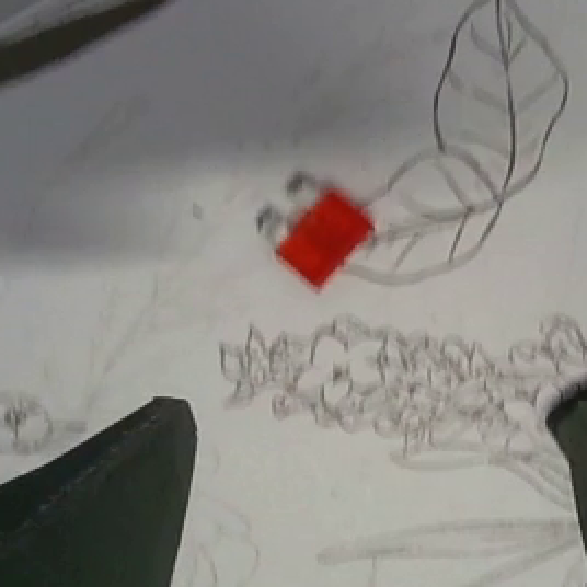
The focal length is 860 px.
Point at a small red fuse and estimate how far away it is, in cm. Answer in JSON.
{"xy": [314, 239], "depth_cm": 17.8}
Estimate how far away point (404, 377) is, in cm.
19.8
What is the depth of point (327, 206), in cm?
17.6
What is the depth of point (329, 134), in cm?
17.3
